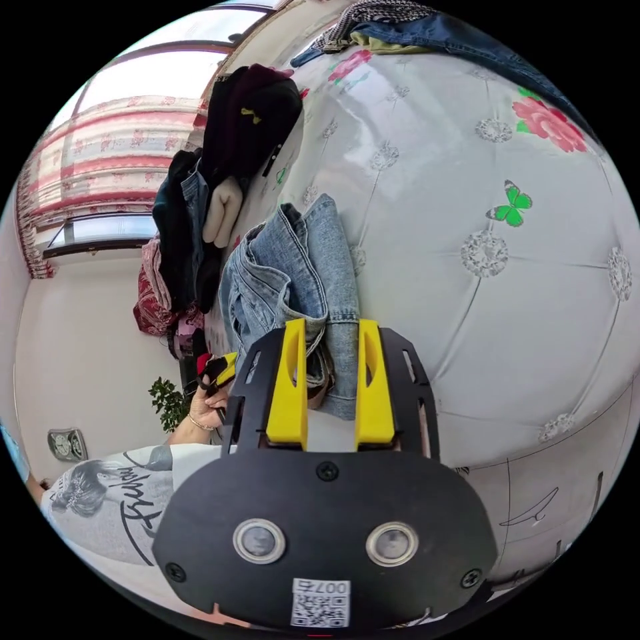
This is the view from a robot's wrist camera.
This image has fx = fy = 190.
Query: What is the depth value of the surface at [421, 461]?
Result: Roughly 1.7 in from the viewpoint.
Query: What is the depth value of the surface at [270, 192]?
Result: Roughly 12.2 in from the viewpoint.
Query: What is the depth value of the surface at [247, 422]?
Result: Roughly 2.5 in from the viewpoint.
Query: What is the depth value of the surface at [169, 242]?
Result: Roughly 17.5 in from the viewpoint.
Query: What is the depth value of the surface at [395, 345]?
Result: Roughly 3.7 in from the viewpoint.
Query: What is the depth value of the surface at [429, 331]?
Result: Roughly 4.5 in from the viewpoint.
